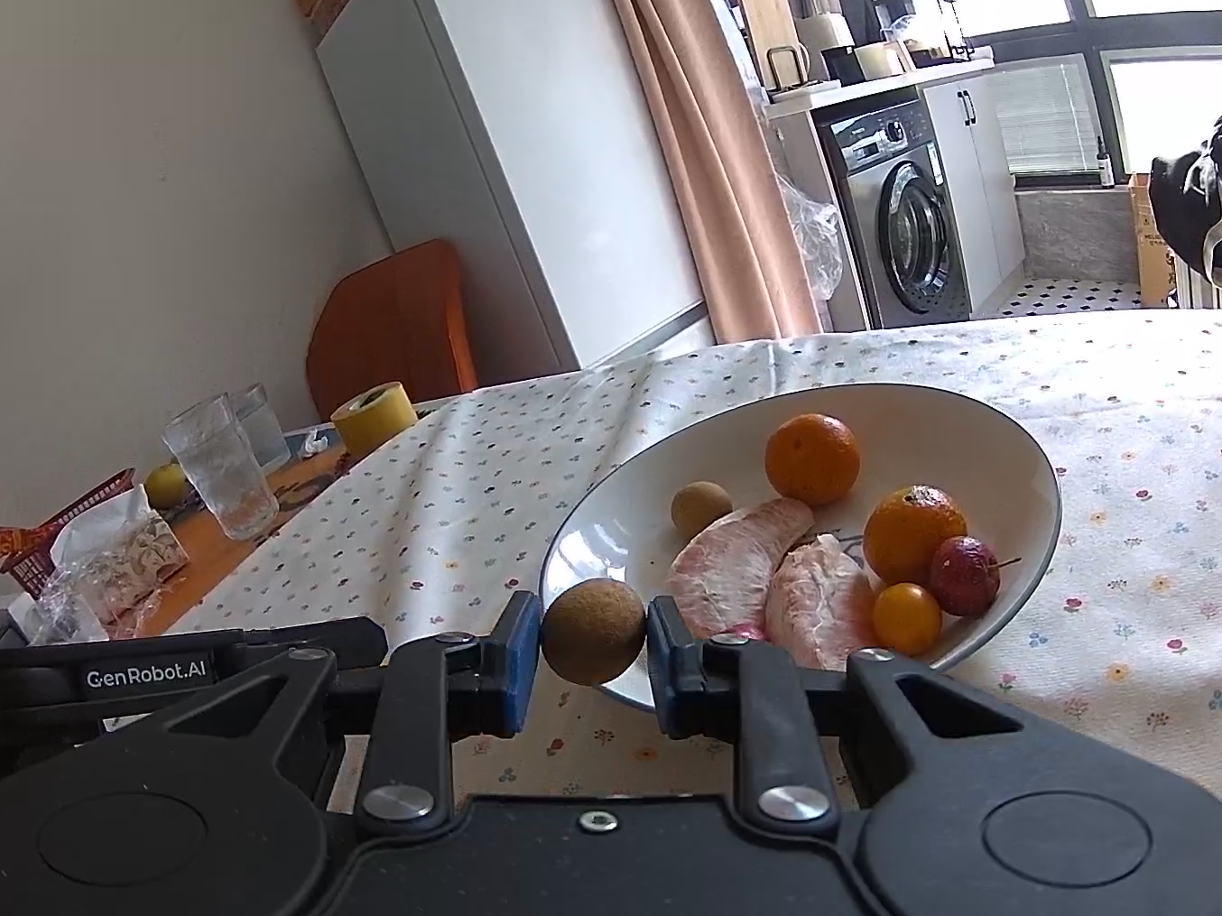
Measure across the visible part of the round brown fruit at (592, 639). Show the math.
Real size ≈ 2.1 cm
Endpoints: (592, 578), (592, 685)
Size in the image = 685 − 578 = 107 px
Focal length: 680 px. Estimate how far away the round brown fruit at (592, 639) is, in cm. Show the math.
Depth = focal length × real size / size in the image = 680 × 2.1 / 107 = 13.3 cm
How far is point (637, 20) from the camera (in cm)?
108.1
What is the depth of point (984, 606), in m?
0.187
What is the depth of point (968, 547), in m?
0.193
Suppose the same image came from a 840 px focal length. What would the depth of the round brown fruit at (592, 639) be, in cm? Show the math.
Depth = focal length × real size / size in the image = 840 × 2.1 / 107 = 16.5 cm
